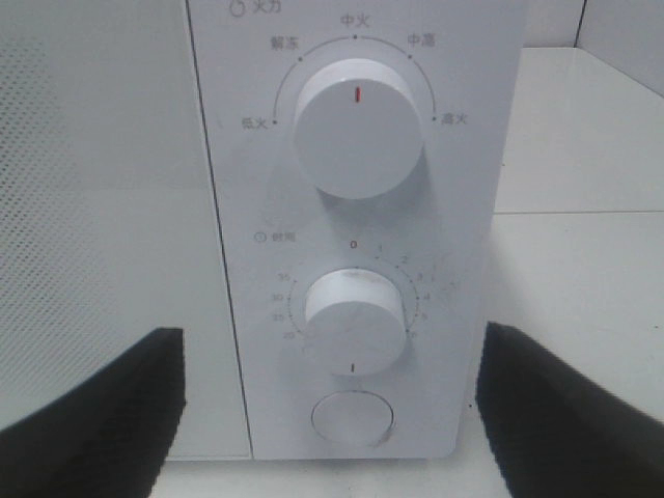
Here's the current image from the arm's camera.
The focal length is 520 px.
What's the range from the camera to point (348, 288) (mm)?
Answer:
179mm
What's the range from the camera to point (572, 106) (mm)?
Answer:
704mm
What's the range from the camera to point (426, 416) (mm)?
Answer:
229mm
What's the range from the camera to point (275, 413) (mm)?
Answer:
229mm
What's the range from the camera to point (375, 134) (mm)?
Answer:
143mm
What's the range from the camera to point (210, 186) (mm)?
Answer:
172mm
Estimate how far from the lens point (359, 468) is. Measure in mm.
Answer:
259mm
